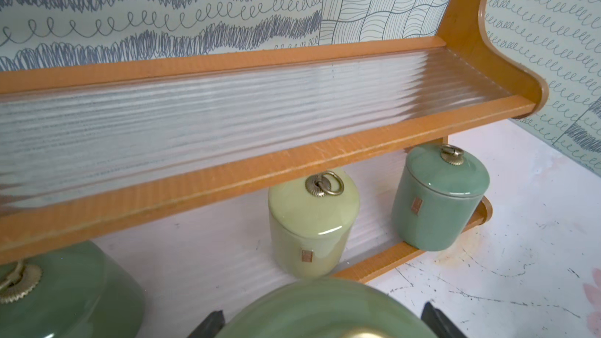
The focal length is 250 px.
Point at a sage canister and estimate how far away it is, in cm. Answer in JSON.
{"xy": [445, 179], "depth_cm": 22.7}
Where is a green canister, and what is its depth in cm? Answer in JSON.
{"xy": [59, 303], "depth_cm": 14.6}
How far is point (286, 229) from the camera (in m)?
0.190
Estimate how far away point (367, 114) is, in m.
0.200
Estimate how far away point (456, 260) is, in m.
0.307
